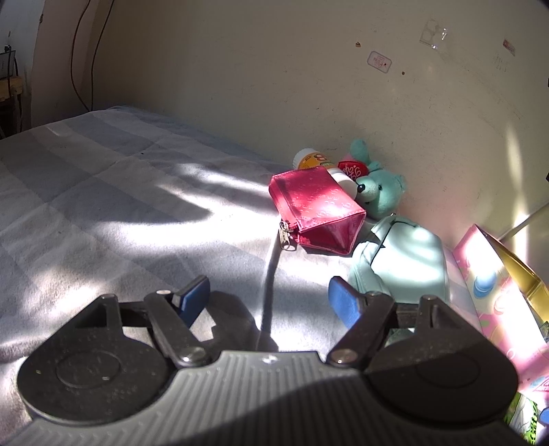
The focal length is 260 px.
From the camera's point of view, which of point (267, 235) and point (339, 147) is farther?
point (339, 147)

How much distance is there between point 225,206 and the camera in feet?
0.818

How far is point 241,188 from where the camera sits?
0.944 feet

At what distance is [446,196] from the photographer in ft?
1.191

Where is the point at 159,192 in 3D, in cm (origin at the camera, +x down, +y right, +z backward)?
(-2.7, -10.4, -23.0)

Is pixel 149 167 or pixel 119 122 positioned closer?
pixel 149 167

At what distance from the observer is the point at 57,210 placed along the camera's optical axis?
16.2cm

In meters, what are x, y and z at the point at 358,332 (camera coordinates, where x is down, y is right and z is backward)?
(0.034, 0.027, -0.069)

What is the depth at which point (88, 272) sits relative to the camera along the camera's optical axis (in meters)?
0.136

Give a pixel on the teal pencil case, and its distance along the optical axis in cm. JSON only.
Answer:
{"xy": [405, 264], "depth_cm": 24.0}

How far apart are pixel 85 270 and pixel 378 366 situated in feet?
0.558

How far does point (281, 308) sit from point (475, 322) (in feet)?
0.883

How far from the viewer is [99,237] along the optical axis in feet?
0.531

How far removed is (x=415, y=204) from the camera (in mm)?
387

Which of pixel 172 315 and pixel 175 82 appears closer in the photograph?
pixel 172 315

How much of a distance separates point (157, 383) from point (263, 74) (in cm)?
39.9

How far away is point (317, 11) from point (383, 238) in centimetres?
33.1

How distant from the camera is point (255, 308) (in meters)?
0.164
